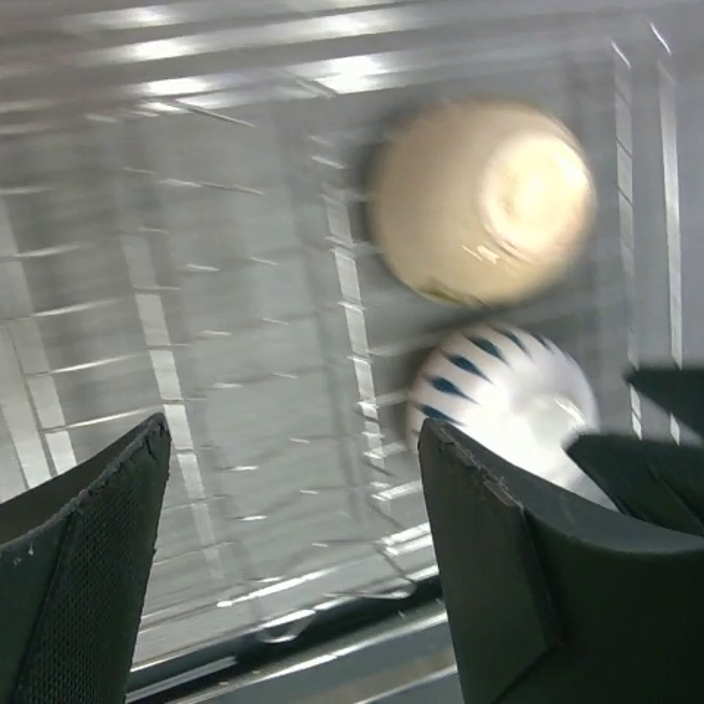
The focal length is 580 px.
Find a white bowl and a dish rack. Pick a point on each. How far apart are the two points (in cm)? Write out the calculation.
White bowl: at (498, 381), depth ~ 30.9 cm
Dish rack: at (103, 197), depth ~ 30.7 cm
Difference across the image ~ 23.3 cm
Depth difference = 30.9 - 30.7 = 0.2 cm
Total distance = sqrt(difference across the image**2 + depth difference**2) = sqrt(23.3**2 + 0.2**2) = 23.3 cm
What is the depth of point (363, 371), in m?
0.365
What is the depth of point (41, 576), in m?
0.073
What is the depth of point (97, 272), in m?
0.314
